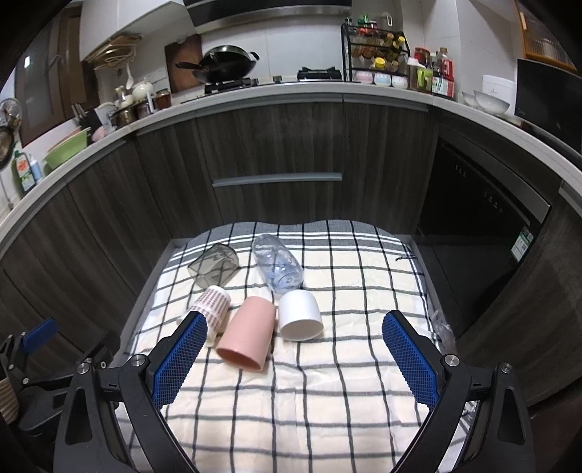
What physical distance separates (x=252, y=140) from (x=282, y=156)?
0.145m

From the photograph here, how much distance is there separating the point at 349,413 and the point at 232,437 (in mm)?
174

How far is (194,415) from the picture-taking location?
253 mm

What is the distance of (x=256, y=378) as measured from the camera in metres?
0.306

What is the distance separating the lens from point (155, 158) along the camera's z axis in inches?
34.76

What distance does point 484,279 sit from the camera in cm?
50.2

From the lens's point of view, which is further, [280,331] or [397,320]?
[280,331]

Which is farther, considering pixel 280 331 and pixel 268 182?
pixel 268 182

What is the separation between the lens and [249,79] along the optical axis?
36.15 inches

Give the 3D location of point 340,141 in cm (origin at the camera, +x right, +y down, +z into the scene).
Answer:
(18.7, -44.3, 82.0)

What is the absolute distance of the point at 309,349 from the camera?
34.2cm

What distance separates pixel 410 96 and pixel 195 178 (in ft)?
3.317

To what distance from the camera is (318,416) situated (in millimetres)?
256

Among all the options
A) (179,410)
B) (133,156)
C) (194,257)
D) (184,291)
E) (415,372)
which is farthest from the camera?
(133,156)

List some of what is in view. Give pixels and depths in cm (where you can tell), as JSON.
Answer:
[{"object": "cloth", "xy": [327, 381], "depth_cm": 29.7}, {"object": "black wok", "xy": [226, 67], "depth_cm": 74.9}, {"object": "wire spice rack", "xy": [374, 50]}, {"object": "pale grey countertop", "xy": [291, 92], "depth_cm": 68.0}]

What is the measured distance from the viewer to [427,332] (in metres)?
0.331

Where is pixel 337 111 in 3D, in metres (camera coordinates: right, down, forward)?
(0.165, -0.535, 0.733)

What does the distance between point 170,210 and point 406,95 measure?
4.170 ft
